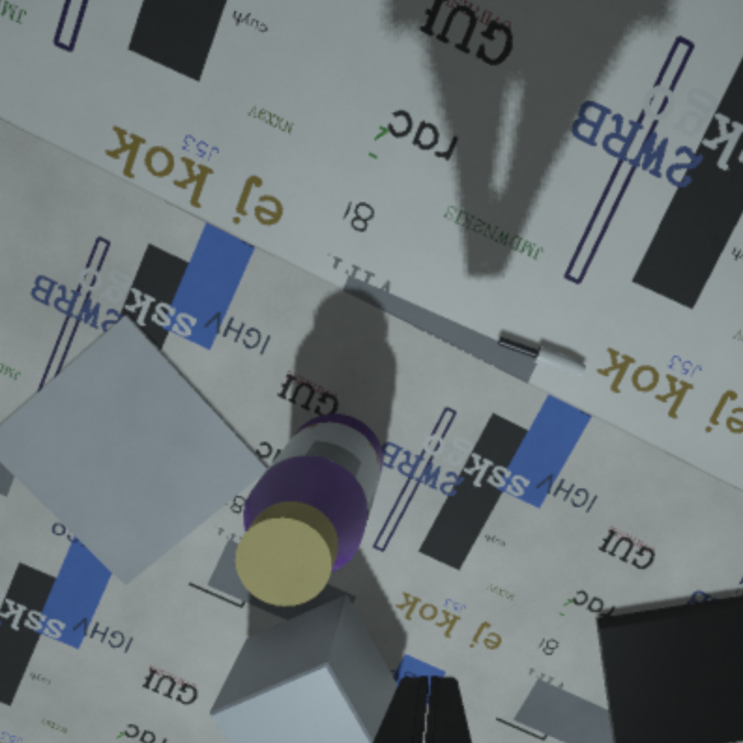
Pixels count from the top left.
Left or right of the claw is the block seen at (305, 702)?
=> left
How far in the gripper's pointing direction does the bottle lie beyond the fingertips? Use cm.
=> 5.5
remaining fingertip advance to the plug? Use cm.
=> 14.0
Tell me the sideways offset of the tile seen at (682, 676) relative to the end effector. Use cm. Count left as positive.
=> -11.1
How far forward until the jaws are level with the tile seen at (126, 451)? Use cm.
=> 13.9
How far do I shift left or right to line up with the tile seen at (126, 451)? Use cm. Use signs: + is left.
=> +14.5
Determine whether the gripper is lined up with the bottle to a tolerance of 2 centimetres. Yes or no?
=> no
To aim at the block seen at (305, 702), must I shift up or down in what my camera sees?
=> down
